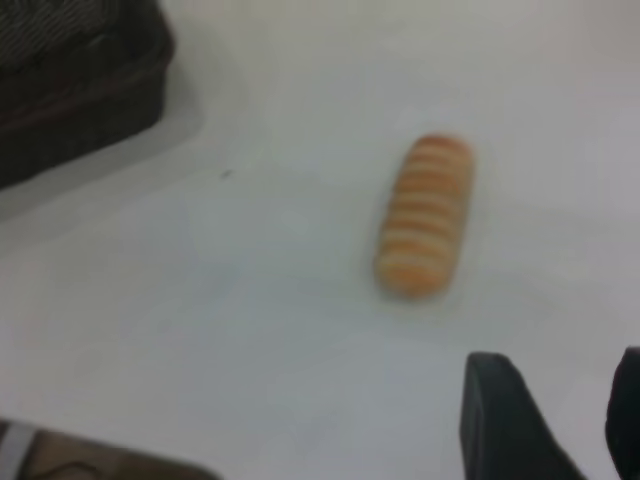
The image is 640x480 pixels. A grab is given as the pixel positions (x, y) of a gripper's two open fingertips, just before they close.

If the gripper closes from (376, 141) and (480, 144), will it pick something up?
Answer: No

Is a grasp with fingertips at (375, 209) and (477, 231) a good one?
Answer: Yes

